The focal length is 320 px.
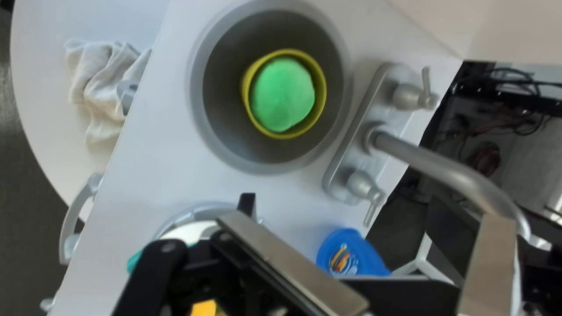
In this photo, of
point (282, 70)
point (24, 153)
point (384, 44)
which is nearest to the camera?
point (282, 70)

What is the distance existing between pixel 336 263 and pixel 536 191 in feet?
9.281

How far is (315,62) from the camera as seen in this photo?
31.0 centimetres

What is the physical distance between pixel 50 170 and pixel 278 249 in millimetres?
746

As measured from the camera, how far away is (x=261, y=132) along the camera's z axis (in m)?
0.317

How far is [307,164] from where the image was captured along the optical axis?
1.134ft

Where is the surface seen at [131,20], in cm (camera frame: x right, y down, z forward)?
(-29.2, -26.8, 62.2)

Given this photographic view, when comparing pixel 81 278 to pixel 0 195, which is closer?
pixel 81 278

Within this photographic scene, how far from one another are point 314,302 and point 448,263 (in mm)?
2711

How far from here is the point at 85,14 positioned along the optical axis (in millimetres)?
599

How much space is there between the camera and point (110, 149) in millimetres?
680

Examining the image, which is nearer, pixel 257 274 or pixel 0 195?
pixel 257 274

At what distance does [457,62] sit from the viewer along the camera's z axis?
1.184 ft

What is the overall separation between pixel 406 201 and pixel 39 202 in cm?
192.9

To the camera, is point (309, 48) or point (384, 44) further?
point (384, 44)

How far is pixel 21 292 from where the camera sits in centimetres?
146.2

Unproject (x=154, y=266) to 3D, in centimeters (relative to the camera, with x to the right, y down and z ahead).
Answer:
(-3.7, 3.1, 9.2)

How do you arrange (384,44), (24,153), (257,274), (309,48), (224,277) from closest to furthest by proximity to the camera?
(257,274)
(224,277)
(309,48)
(384,44)
(24,153)

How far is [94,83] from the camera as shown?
0.603m

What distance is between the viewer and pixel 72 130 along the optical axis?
0.653 meters

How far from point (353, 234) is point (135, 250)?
0.753 feet

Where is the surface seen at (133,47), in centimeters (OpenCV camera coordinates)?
(-29.1, -22.0, 63.2)

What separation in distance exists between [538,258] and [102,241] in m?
0.321
